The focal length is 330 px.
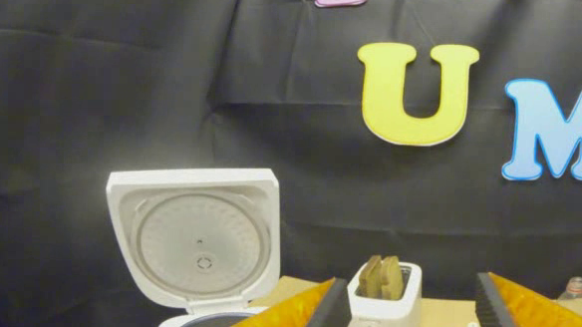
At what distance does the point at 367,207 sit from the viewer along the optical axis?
0.91 m

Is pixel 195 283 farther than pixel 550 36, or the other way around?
pixel 550 36

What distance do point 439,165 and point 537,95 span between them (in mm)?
363

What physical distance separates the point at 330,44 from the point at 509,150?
653 millimetres

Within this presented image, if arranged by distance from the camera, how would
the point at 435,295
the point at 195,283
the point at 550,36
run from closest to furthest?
the point at 195,283, the point at 550,36, the point at 435,295

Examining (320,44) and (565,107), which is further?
(320,44)

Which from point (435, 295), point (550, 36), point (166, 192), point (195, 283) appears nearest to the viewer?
point (166, 192)

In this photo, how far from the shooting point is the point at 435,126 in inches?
31.19

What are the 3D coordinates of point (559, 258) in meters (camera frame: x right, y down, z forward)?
(0.720, 0.338, 0.622)

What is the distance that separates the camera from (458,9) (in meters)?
0.74

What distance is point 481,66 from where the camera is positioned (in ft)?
2.35

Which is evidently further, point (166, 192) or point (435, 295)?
point (435, 295)

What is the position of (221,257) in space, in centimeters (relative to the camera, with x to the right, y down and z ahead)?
(-12.0, 16.6, 48.5)

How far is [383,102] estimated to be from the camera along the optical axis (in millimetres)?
858

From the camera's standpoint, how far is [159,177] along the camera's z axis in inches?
15.75

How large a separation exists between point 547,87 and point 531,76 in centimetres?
5.9

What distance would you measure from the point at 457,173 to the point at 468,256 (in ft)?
0.94

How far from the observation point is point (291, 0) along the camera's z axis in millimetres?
1000

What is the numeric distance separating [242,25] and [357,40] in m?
0.46

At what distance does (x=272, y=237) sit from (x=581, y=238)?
815 millimetres

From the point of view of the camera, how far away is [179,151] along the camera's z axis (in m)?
1.01

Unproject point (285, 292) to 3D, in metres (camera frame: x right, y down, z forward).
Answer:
(-0.045, 0.431, 0.888)

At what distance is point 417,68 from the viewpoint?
82.0cm
